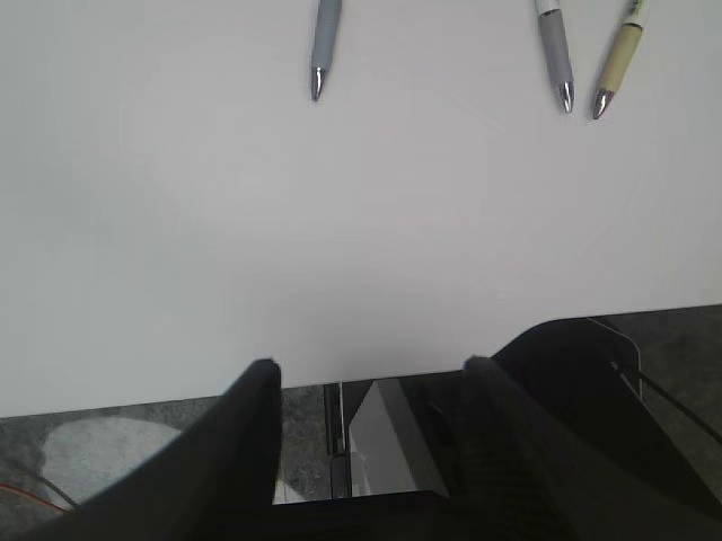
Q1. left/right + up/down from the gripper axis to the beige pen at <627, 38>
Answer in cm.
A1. Right: 14.4 cm and up: 7.2 cm

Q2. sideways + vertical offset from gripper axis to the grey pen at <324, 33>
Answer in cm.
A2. Left: 2.4 cm and up: 7.5 cm

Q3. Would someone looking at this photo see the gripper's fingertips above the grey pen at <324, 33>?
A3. No

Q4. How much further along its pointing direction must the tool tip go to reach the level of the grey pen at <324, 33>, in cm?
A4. Around 21.8 cm

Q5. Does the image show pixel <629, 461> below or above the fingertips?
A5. Below

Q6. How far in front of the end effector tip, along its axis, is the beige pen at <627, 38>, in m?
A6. Around 0.234 m

